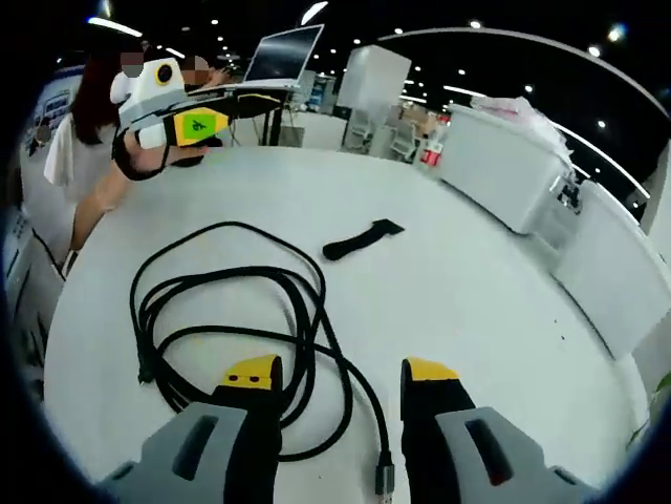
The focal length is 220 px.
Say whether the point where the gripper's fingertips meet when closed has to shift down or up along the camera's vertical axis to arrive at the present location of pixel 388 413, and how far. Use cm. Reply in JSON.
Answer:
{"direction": "down", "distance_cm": 4.2}

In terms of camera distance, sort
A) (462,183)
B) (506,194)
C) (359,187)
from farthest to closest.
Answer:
(462,183) → (506,194) → (359,187)

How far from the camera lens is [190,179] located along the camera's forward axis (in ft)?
0.935

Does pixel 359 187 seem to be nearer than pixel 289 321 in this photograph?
No

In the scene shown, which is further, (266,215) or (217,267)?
(266,215)

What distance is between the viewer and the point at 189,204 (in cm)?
22.8

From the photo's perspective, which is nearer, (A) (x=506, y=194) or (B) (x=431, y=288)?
(B) (x=431, y=288)

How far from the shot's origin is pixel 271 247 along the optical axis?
8.03 inches

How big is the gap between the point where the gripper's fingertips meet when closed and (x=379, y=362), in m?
0.024

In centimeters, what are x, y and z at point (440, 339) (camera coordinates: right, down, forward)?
(7.8, 7.2, 16.2)

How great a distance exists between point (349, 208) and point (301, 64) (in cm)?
53.0

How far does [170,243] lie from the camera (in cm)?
17.0

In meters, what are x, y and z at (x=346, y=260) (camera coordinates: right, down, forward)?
(0.000, 0.008, 0.216)

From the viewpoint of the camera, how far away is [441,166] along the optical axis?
64.6 cm

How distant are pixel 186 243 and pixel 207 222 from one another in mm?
41

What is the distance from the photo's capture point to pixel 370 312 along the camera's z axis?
0.560ft

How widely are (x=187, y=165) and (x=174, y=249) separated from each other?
0.277 meters

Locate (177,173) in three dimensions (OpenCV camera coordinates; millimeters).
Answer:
(-302, -141, 294)

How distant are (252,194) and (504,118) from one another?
647 millimetres

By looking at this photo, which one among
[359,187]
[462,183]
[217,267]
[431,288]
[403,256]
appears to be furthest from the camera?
[462,183]

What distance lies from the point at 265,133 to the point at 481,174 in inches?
55.85

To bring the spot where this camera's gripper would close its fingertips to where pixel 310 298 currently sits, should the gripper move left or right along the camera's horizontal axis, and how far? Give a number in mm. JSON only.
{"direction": "left", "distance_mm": 39}

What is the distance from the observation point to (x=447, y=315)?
0.185 metres

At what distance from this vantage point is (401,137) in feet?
9.578

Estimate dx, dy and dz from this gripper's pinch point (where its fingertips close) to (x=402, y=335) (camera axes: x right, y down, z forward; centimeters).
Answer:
(3.1, 0.8, 3.1)

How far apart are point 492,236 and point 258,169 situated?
481 mm

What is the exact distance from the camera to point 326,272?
0.195 meters
